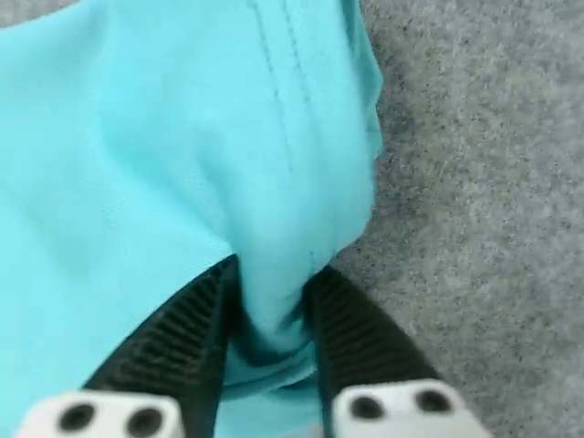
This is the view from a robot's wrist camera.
1. I'd like the distance from the camera to the spot at pixel <534, 341>.
[A] 30.4cm
[B] 10.3cm
[C] 6.0cm
[D] 17.7cm
D
2. Work out which of the spot at pixel <344, 378> and the spot at pixel <552, 45> is closer to the camera.
[A] the spot at pixel <552, 45>
[B] the spot at pixel <344, 378>
B
3. Give an estimate of the distance between the spot at pixel <470, 396> and the spot at pixel <344, 378>.
[A] 12.1cm
[B] 8.2cm
A
4. Quick one: depth of the spot at pixel <561, 352>?
[A] 5.7cm
[B] 17.9cm
[C] 10.1cm
B
5. Range to the spot at pixel <470, 396>?
[A] 17.7cm
[B] 5.9cm
[C] 10.2cm
[D] 30.8cm
A
6. Estimate depth: the spot at pixel <99, 101>.
[A] 14.0cm
[B] 20.8cm
A
7. Length of the straight line joining the spot at pixel <376, 112> and the spot at pixel <552, 45>?
[A] 8.3cm
[B] 17.2cm
A
8. How far into the scene is the spot at pixel <376, 112>, counting from the camera?
[A] 7.7cm
[B] 15.0cm
B
